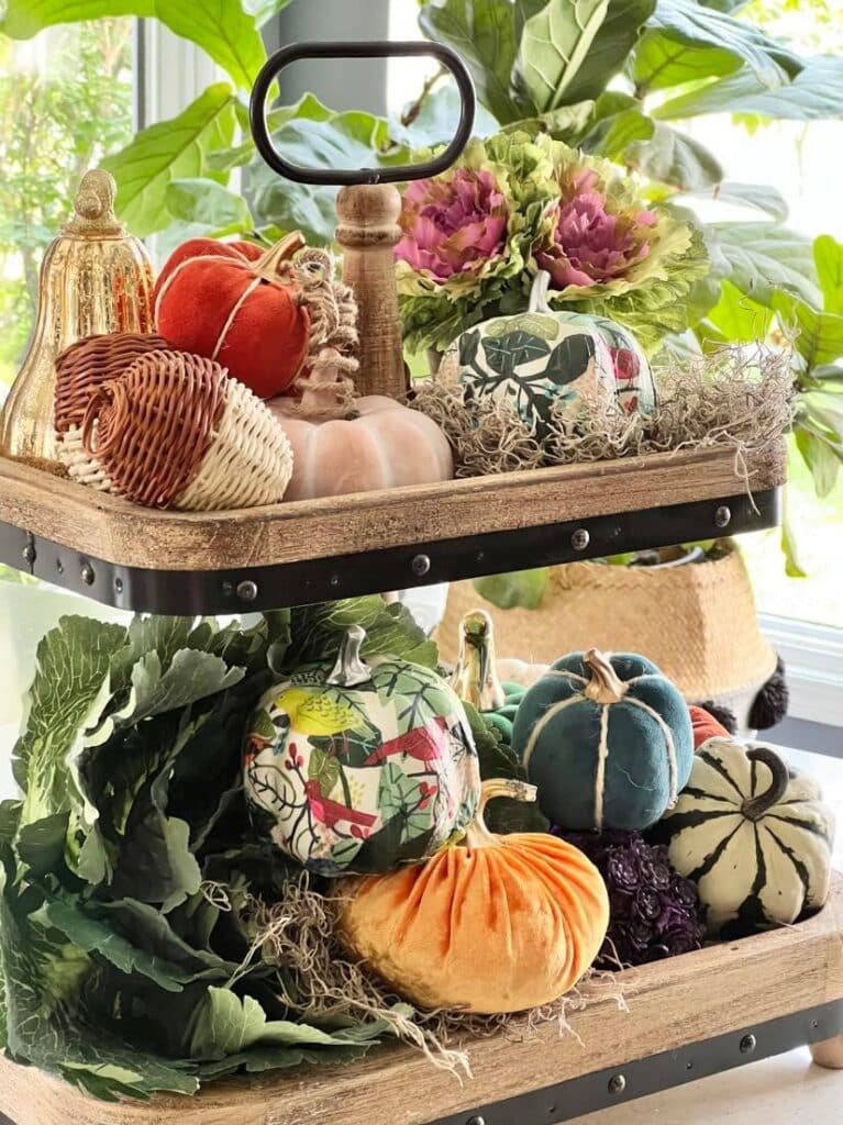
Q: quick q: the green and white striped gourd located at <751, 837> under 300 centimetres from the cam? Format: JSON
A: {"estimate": true}
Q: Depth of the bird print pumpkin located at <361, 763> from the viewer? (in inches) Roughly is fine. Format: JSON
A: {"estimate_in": 49}
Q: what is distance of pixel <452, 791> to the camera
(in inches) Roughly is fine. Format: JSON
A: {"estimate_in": 49}
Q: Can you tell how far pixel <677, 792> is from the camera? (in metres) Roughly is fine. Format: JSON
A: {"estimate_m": 1.38}
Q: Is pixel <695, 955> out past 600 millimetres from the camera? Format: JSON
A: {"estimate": true}
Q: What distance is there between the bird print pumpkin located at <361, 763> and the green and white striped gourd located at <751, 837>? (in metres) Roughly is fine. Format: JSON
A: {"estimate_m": 0.25}
